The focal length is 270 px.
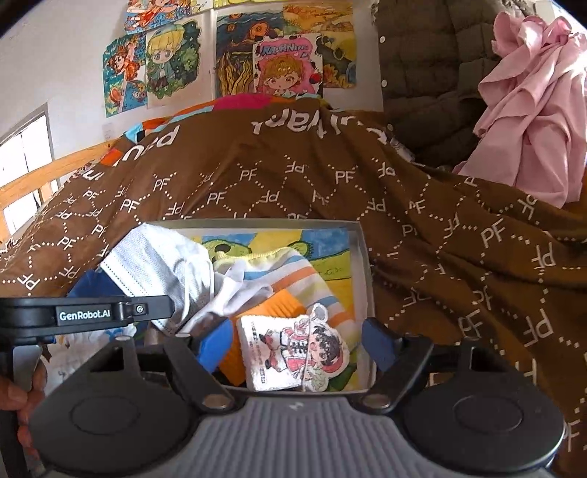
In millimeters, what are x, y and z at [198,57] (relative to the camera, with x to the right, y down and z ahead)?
(-366, -708, 841)

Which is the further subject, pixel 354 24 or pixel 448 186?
pixel 354 24

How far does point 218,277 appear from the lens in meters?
0.21

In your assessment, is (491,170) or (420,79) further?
(420,79)

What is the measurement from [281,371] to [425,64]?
27.06 inches

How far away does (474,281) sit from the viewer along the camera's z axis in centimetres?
22.9

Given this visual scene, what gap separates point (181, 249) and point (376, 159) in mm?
334

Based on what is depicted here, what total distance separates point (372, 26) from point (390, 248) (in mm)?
915

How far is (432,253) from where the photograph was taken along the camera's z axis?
29.7 cm

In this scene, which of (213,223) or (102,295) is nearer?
(102,295)

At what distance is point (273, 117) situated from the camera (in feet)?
1.79

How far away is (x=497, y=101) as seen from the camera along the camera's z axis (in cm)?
32.4

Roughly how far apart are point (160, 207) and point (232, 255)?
196 mm

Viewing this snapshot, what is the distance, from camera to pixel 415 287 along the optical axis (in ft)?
0.83

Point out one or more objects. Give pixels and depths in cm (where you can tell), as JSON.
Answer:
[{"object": "brown PF-print blanket", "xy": [441, 228], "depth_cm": 32.3}, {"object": "mask", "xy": [154, 261], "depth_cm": 19.4}, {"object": "striped sock", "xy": [286, 276], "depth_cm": 28.3}, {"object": "wall", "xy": [238, 6]}]

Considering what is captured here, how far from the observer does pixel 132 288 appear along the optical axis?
0.18m

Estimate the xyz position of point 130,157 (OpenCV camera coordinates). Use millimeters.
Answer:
(-399, -205, 567)

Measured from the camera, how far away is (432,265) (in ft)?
0.93
